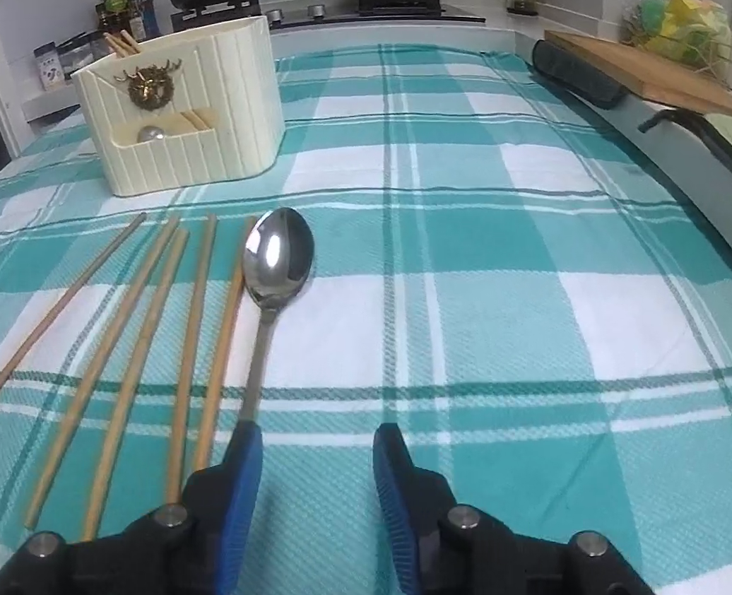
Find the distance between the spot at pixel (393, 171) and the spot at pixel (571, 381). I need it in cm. 21.1 cm
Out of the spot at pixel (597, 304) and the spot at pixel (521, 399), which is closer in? The spot at pixel (521, 399)
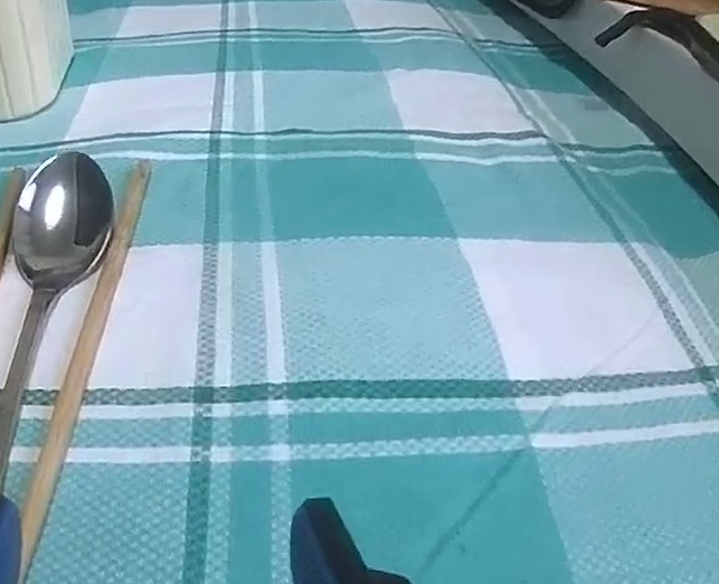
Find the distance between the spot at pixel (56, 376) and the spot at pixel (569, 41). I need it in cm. 40.7 cm
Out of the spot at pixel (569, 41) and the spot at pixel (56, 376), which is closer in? The spot at pixel (56, 376)
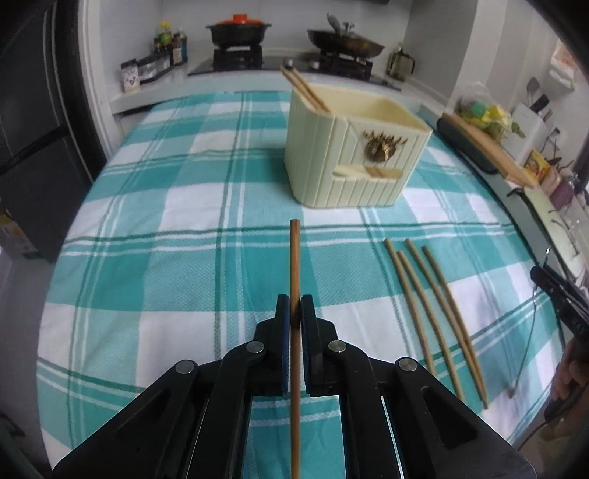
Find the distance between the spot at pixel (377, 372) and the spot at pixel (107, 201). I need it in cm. 36.6 cm
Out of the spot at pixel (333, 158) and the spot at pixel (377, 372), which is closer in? The spot at pixel (377, 372)
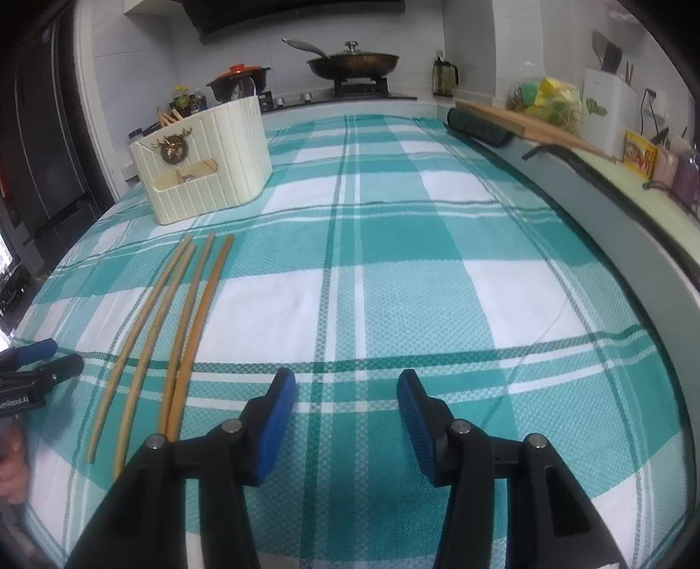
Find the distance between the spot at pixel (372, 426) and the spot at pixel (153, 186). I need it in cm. 33.8 cm
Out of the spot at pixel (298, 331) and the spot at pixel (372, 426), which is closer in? The spot at pixel (372, 426)
